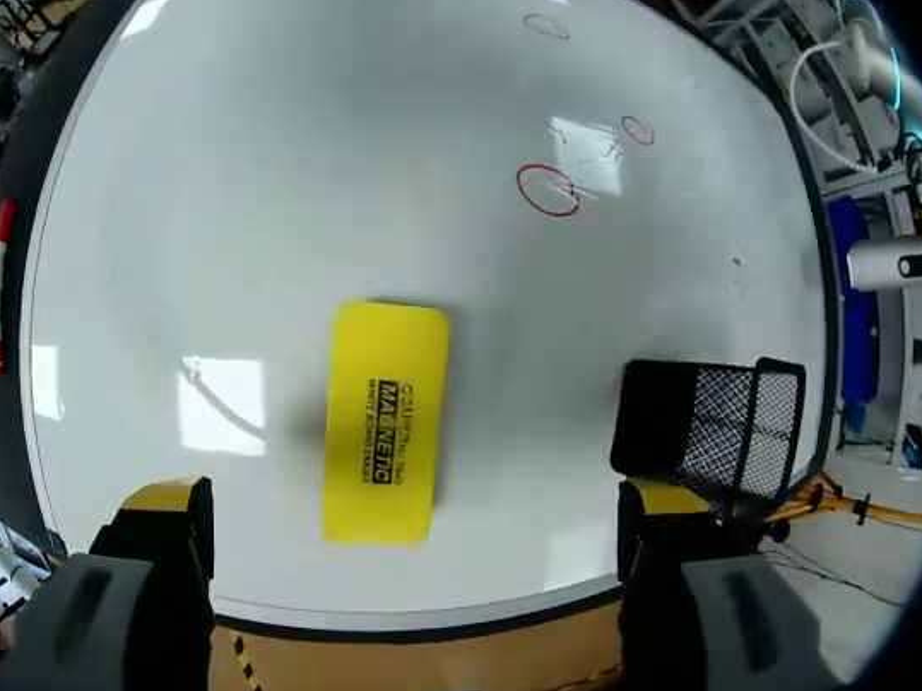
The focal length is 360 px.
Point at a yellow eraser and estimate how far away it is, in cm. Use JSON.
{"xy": [390, 348], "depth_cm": 14.8}
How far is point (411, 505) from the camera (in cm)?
14.8
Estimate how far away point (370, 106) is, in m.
0.177
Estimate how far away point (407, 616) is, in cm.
16.9
